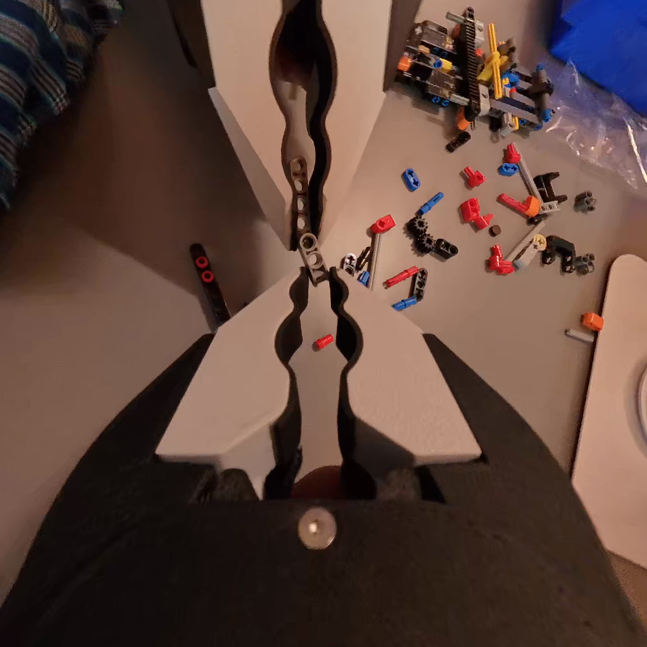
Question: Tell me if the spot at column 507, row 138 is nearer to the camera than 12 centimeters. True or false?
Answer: false

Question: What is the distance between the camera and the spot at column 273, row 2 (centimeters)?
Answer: about 9.6 centimeters

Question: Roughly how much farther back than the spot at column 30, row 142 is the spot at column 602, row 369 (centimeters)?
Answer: about 9.3 centimeters

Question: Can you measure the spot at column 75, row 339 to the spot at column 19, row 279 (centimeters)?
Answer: about 3.8 centimeters

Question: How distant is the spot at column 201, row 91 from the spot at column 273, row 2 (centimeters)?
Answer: about 11.5 centimeters

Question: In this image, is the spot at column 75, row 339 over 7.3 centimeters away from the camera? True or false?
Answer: true

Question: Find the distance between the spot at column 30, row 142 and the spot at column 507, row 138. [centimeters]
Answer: about 32.0 centimeters

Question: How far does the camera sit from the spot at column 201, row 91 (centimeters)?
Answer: about 18.7 centimeters

